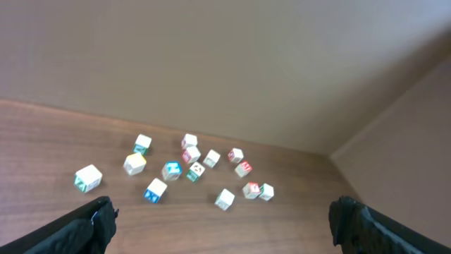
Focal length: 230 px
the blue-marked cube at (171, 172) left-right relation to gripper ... left
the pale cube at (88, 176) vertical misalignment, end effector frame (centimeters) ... down 18.0
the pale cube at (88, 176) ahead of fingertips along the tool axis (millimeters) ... 249
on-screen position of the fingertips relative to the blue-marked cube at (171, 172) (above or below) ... below
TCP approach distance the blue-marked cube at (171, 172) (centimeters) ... 33.5
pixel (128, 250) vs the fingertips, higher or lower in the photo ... lower
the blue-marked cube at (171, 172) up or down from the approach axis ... down
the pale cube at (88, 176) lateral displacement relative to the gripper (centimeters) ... left 24.1
